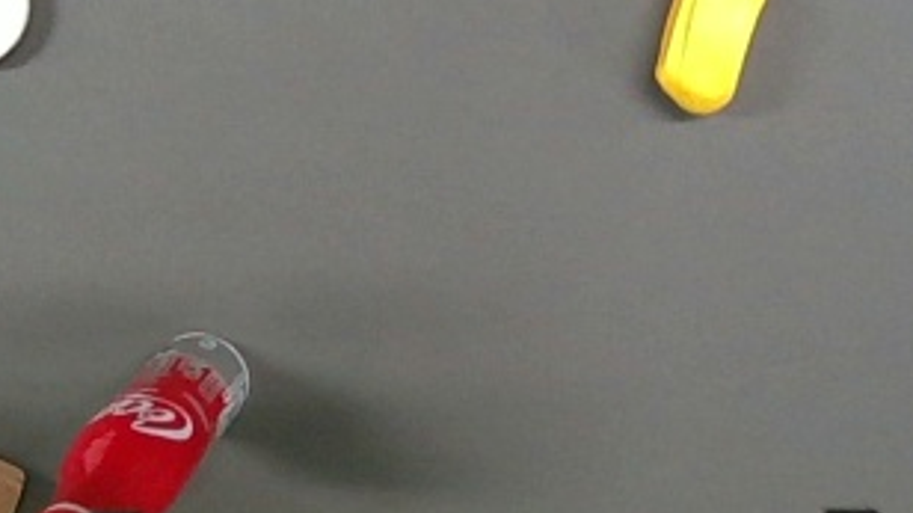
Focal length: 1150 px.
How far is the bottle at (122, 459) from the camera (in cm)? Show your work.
Physical size ≈ 5.1 cm
Edges: (81, 430), (176, 496)
Apparent size = sqrt((176 - 81)^2 + (496 - 430)^2) = 116 px
Depth = focal length * physical size / apparent size = 1150 * 5.1 / 116 = 50.6 cm
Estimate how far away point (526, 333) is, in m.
0.605
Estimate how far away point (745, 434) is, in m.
0.616
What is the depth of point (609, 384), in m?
0.610
